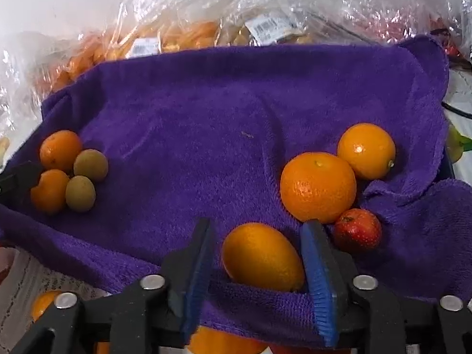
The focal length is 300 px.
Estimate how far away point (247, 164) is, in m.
0.195
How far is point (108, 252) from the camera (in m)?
0.122
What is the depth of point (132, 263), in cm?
11.7
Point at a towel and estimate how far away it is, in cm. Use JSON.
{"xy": [198, 134], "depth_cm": 22.7}
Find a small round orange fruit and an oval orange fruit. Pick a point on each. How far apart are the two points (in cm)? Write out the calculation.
Small round orange fruit: at (317, 183), depth ≈ 14.2 cm
Oval orange fruit: at (259, 256), depth ≈ 11.5 cm
Gap across the image ≈ 4.0 cm
Depth gap = 14.2 - 11.5 = 2.7 cm
Straight-line distance = √(gap across the image² + depth gap²) = √(4.0² + 2.7²) = 4.8 cm
